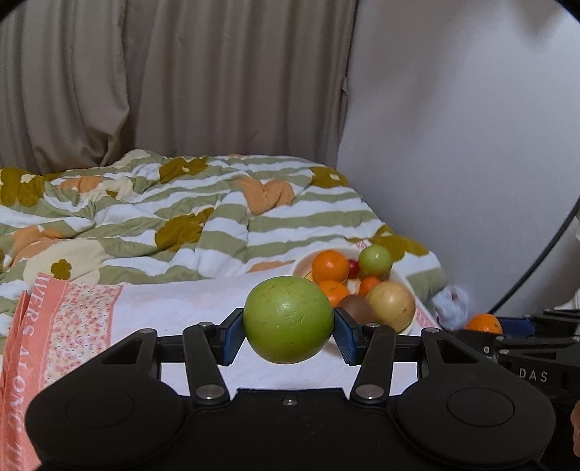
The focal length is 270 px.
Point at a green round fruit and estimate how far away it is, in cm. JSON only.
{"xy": [289, 317], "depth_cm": 12.8}
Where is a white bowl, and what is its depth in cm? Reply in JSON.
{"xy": [301, 269], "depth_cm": 42.0}
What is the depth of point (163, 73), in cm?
95.8
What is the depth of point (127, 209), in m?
0.774
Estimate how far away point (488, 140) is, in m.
0.620
